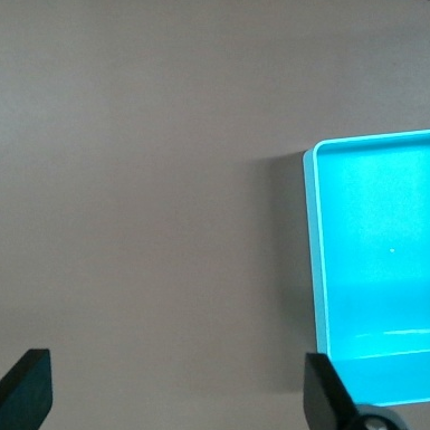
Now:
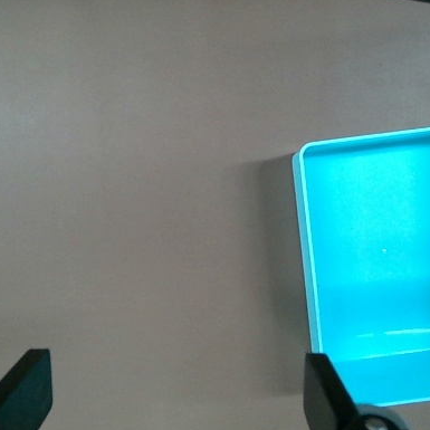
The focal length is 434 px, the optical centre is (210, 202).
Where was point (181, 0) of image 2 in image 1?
out of view
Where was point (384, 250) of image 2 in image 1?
[393, 250]
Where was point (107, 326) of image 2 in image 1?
[114, 319]
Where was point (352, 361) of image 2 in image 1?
[355, 360]
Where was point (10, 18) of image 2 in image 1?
[23, 7]
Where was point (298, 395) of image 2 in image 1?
[299, 395]
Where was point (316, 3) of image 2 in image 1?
[332, 1]
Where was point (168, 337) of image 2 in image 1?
[174, 332]
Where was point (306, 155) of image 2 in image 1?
[319, 153]
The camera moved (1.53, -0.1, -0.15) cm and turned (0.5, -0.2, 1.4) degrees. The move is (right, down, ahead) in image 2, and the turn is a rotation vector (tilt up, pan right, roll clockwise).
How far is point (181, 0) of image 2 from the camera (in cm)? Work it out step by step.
In image 1: out of view, so can't triangulate
Estimated depth ≈ 55.9 cm
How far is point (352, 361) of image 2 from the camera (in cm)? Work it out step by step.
In image 1: (355, 360)
Lens distortion: small
With the camera's turn undone = (355, 360) rotated by (-0.5, 0.2, -1.4) degrees = (361, 361)
Disparity in x = 361 - 352 = 9 px, too small to triangulate
Estimated depth ≈ 60.5 cm
